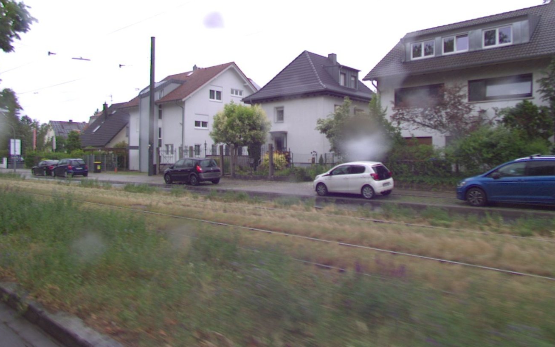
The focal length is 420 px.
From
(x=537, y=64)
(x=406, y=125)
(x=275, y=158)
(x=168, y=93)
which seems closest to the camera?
(x=537, y=64)

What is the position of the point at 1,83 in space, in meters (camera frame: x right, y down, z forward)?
(-6.38, -2.02, 9.88)

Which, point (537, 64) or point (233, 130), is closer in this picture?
point (537, 64)

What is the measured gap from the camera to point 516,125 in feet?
62.5

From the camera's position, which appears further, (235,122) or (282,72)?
(282,72)

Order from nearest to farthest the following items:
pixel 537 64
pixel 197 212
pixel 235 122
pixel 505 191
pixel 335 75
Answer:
pixel 197 212 < pixel 505 191 < pixel 537 64 < pixel 235 122 < pixel 335 75

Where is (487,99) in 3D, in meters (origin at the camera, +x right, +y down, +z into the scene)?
(11.29, -3.85, 22.26)

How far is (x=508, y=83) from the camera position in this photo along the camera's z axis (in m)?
25.4

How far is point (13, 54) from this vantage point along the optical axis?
10076 millimetres

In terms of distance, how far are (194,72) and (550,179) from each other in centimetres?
4169

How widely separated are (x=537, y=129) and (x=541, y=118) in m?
0.47

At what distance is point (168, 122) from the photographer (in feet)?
140

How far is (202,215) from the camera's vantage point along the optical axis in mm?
11448

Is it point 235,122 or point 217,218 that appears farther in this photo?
point 235,122

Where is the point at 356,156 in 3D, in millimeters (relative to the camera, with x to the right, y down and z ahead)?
(4079, -836, 21695)

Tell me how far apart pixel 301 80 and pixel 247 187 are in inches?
582

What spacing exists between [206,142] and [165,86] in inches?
275

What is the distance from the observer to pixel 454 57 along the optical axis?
2328 cm

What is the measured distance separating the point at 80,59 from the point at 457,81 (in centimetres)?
2549

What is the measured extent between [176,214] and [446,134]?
1739 centimetres

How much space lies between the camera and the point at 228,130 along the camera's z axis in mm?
31064

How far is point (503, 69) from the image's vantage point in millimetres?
21588

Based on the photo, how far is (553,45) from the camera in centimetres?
1983
